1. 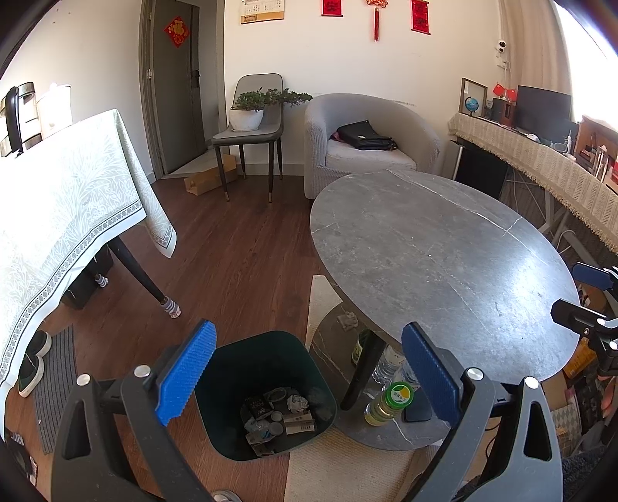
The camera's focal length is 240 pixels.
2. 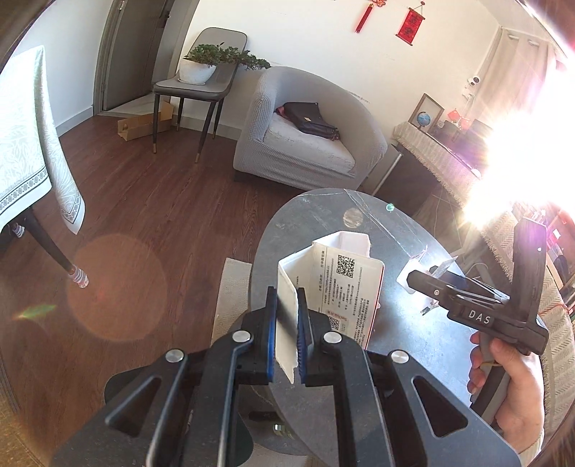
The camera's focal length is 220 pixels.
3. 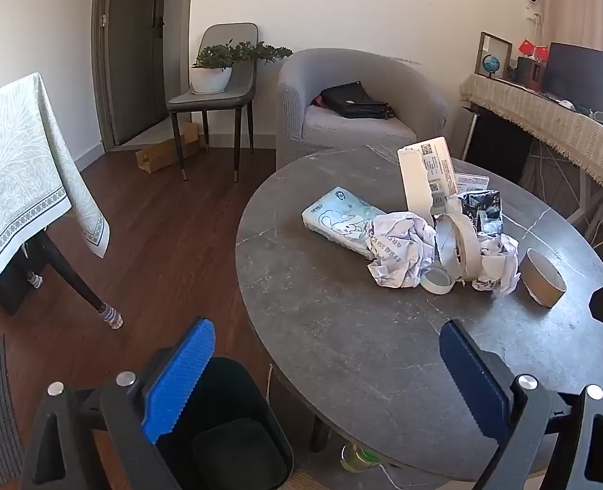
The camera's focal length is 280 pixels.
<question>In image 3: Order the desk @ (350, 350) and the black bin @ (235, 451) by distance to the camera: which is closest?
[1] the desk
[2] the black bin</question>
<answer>1</answer>
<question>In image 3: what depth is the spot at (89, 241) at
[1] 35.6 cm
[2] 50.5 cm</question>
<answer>2</answer>
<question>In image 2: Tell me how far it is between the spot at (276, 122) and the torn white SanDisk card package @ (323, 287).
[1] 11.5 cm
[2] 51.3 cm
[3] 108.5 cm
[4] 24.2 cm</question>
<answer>3</answer>
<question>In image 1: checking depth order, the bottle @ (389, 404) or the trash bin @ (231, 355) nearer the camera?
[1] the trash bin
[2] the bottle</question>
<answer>2</answer>
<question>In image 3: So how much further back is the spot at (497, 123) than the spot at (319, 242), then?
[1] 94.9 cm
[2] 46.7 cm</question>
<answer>1</answer>
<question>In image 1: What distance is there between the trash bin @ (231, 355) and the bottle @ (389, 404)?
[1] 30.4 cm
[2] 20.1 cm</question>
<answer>1</answer>
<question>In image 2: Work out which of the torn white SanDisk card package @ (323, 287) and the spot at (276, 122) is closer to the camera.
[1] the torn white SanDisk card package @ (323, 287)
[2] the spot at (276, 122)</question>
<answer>1</answer>
